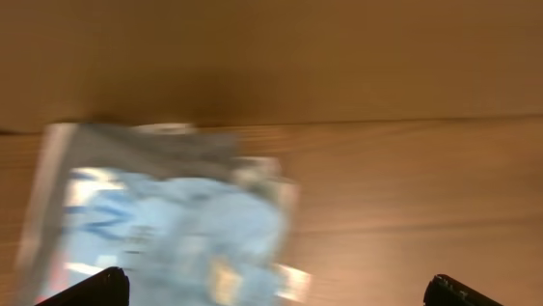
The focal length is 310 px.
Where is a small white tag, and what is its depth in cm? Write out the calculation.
Pixel: (298, 279)
Endpoints: (287, 298), (295, 268)
Apparent span = √((295 - 287)² + (298 - 268)²) = 31 px
Real span ≈ 3.8 cm
Depth = focal length × real span / apparent span = 310 × 3.8 / 31 = 38.0 cm
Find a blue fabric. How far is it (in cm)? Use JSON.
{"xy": [172, 225], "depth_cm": 30.4}
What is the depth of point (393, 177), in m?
0.459
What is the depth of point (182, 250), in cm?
30.3
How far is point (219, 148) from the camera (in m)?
0.391
